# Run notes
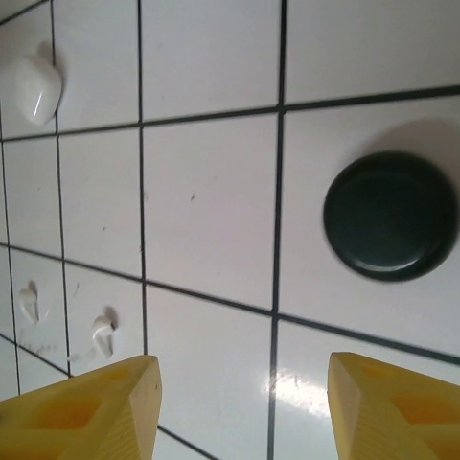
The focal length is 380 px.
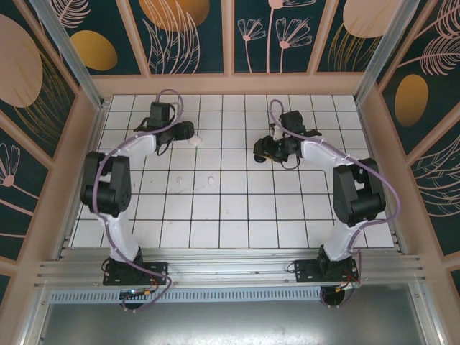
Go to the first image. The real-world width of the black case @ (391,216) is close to 4.8 centimetres.
